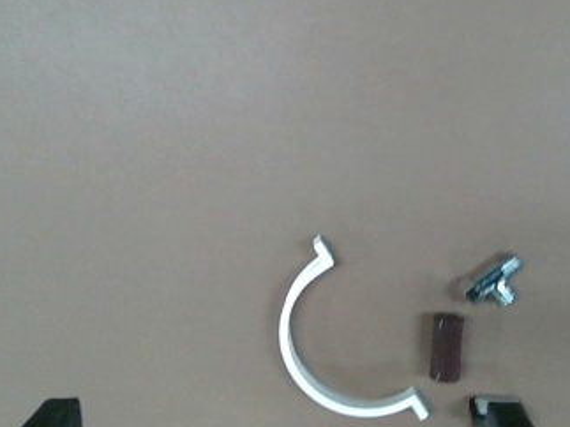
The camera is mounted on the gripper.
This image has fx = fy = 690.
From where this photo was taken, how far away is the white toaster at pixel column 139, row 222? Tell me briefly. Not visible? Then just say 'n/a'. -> n/a
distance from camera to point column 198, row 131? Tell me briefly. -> 65.3 centimetres.
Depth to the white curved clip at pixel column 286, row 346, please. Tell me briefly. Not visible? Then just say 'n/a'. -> It's 65.5 centimetres away.
